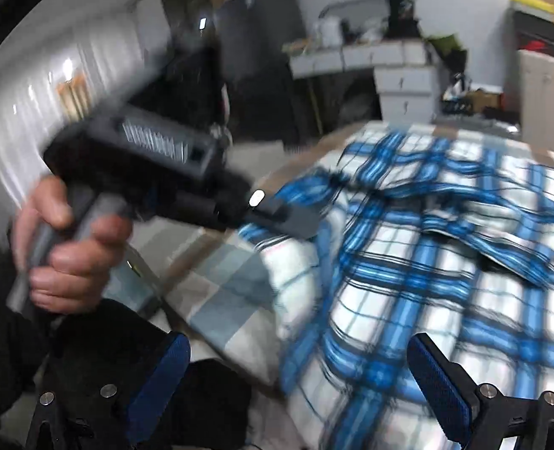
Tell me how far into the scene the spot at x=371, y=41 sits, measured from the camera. It's roughly 45.1in from the lens.
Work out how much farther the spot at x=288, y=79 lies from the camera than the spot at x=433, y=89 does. That's about 20.6in.
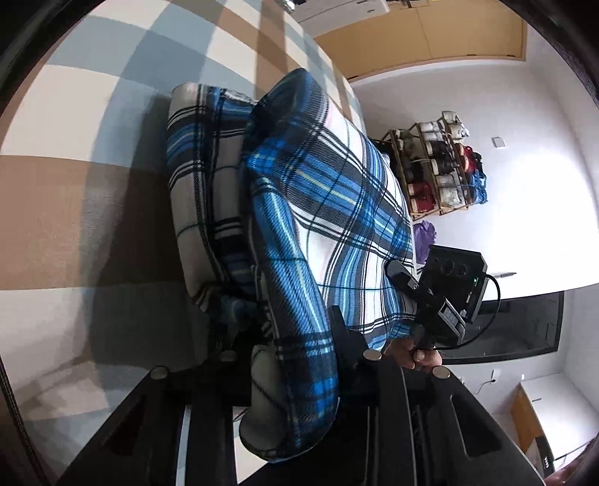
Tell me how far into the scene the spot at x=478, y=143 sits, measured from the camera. It's roughly 49.6in from the lens.
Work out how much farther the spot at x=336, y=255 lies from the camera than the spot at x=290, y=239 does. That's about 2.6in.
